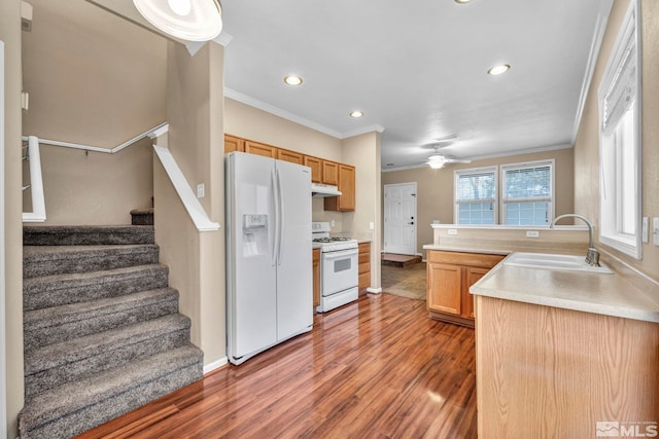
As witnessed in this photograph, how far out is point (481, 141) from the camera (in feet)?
17.7

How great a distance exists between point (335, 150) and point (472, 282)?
2922 millimetres

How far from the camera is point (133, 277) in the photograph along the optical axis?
7.86 ft

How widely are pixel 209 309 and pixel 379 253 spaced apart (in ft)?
9.40

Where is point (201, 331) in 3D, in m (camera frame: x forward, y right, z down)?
(2.20, -1.00, 0.88)

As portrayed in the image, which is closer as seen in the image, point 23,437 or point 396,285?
point 23,437

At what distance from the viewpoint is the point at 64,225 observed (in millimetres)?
2947

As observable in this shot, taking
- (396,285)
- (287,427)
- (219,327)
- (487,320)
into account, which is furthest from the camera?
(396,285)

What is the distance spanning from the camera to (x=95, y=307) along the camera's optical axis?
2.03 m

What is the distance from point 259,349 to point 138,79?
3.60 meters

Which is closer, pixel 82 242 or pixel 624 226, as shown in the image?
pixel 624 226

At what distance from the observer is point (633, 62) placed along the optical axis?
55.7 inches

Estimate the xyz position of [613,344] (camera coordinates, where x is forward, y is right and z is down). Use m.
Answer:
(1.11, 1.12, 0.50)

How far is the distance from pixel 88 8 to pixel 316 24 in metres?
3.01

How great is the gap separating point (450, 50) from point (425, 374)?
2.73 m

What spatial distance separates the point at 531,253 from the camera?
108 inches

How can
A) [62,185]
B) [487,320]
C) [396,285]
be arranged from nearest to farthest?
[487,320] < [62,185] < [396,285]

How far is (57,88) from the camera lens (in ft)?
10.0

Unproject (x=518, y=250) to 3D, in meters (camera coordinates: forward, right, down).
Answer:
(3.05, 2.05, 0.34)

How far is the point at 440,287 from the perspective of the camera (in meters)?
3.25

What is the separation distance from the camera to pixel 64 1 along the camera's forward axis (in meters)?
3.12

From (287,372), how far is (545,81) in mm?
3893

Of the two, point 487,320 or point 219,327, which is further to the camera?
point 219,327
